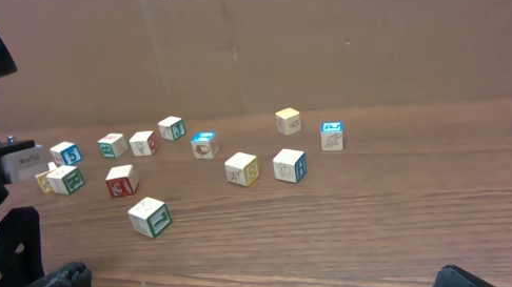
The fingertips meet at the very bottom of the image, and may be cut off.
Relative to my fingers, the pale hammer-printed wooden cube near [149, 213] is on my left.
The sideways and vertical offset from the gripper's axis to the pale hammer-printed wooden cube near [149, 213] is 13.2 cm left and 13.7 cm down.
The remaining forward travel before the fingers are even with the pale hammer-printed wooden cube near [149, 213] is 23.4 cm.
